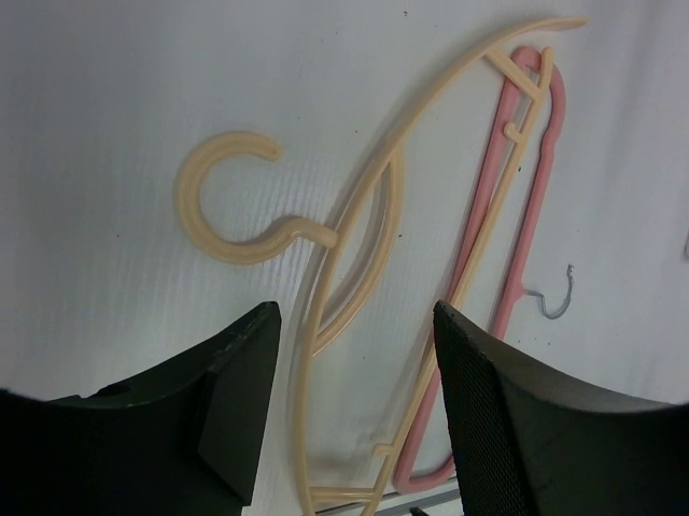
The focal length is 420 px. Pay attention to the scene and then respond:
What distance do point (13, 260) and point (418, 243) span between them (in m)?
0.215

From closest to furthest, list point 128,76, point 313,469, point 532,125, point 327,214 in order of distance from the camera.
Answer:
point 128,76, point 327,214, point 313,469, point 532,125

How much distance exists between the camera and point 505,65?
28.1 centimetres

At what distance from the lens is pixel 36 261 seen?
17.7 centimetres

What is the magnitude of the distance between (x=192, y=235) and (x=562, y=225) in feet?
0.993

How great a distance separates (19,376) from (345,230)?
6.72 inches

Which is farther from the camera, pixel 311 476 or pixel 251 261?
pixel 311 476

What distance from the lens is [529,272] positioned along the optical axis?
34.9 cm

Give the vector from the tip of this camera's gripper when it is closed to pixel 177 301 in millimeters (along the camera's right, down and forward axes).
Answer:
(-88, 2, 61)

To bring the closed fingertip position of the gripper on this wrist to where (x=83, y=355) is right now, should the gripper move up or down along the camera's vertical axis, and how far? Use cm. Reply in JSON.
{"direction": "down", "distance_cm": 2.6}

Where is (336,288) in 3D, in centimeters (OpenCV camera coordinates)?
(-0.8, 1.8, 25.7)

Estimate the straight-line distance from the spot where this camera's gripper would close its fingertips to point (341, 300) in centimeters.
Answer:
11.2

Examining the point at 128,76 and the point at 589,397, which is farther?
the point at 128,76

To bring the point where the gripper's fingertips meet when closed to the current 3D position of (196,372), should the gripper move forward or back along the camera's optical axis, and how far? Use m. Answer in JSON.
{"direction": "back", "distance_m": 0.063}

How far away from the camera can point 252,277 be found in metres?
0.228

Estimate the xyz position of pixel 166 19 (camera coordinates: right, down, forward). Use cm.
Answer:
(-8.1, -10.5, 18.2)

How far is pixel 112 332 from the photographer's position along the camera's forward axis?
0.650 feet

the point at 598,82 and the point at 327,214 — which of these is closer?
the point at 327,214

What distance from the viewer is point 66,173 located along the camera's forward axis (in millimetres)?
176

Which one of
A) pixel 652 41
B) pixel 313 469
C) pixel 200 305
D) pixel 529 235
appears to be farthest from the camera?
pixel 652 41

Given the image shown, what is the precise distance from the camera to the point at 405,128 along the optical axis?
25.1cm

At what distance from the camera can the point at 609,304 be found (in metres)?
0.429

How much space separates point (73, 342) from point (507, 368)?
0.191 metres

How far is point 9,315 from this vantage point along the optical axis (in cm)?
17.6

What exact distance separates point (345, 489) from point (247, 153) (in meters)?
0.233

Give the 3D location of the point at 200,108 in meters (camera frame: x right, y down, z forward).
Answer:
(-0.070, -0.071, 0.197)

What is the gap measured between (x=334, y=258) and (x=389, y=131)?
83 mm
